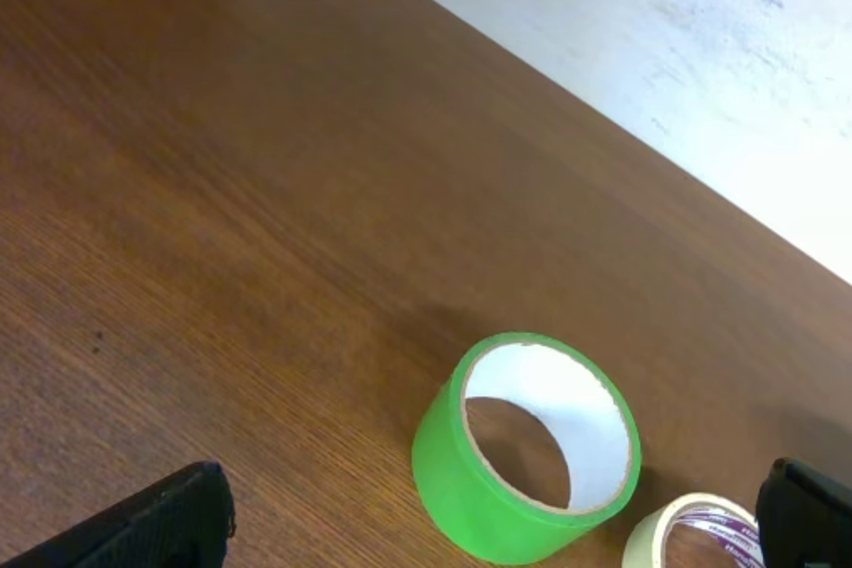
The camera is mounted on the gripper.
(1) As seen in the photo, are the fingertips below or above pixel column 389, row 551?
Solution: above
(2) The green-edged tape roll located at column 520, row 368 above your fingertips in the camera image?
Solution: yes
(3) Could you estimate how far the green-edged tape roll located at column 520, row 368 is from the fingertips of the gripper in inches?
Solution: 6.6 in
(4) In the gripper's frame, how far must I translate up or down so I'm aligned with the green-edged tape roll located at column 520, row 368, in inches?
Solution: 2.9 in down
